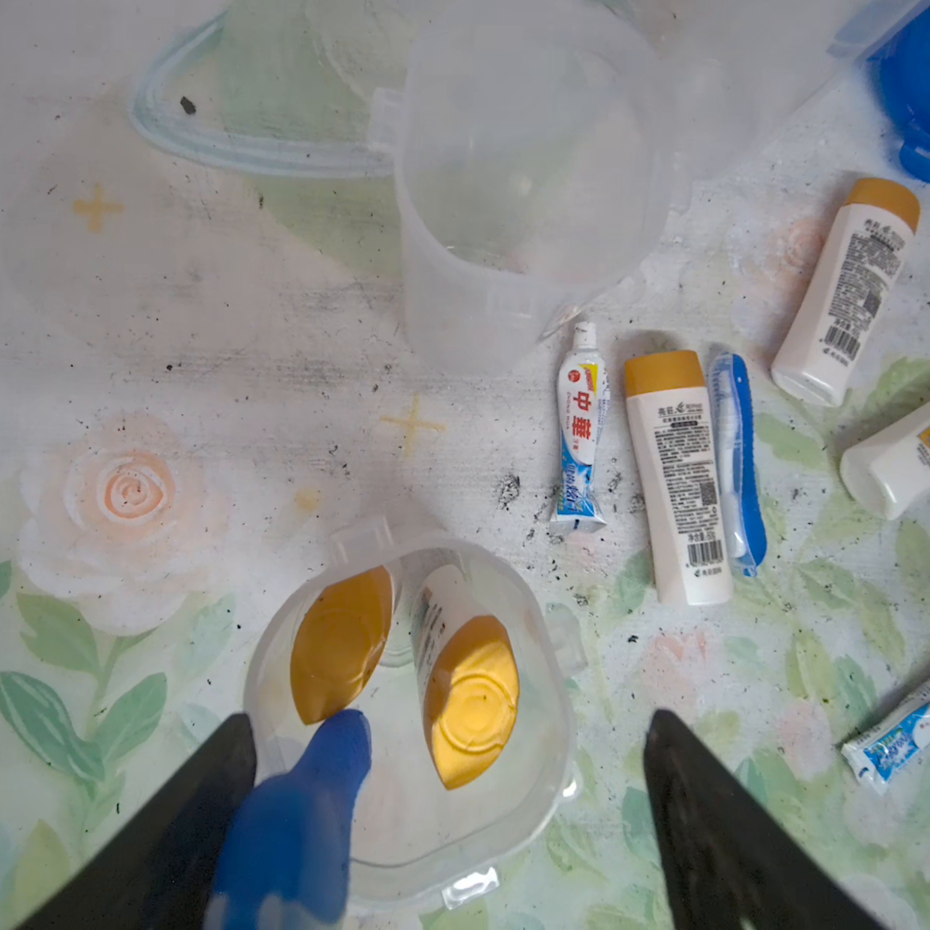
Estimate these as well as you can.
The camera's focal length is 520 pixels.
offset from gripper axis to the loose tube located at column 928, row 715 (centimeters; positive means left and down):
(-24.6, 15.0)
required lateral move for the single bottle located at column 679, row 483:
right
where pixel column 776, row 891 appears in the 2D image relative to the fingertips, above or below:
below
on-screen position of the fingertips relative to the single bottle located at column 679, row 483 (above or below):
below
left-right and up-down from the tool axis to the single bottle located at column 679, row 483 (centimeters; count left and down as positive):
(-10.8, 3.9)
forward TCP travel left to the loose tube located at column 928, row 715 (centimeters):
12.1
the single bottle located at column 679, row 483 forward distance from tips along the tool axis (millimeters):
156
